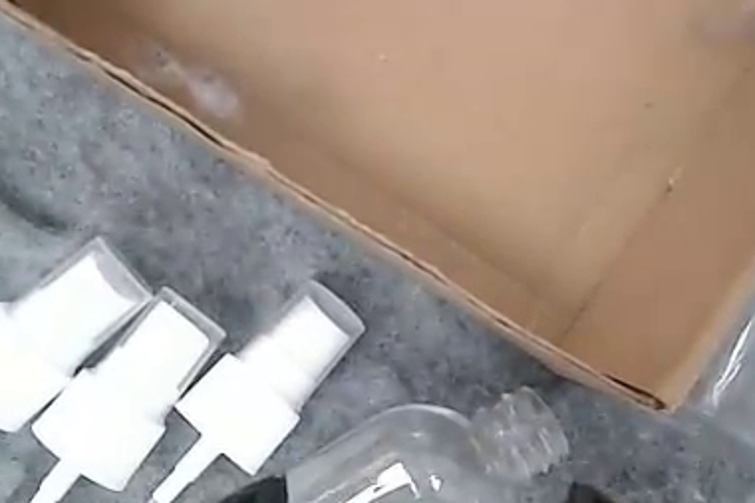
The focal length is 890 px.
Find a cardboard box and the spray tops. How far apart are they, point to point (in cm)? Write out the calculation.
Cardboard box: pixel (428, 50), depth ≈ 20.6 cm
Spray tops: pixel (112, 396), depth ≈ 19.0 cm
Offset across the image ≈ 10.4 cm
Depth offset = 20.6 − 19.0 = 1.6 cm
Distance = √(offset across the image² + depth offset²) = √(10.4² + 1.6²) = 10.5 cm
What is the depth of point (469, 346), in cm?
21.8
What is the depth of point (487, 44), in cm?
20.8
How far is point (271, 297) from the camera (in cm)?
20.8
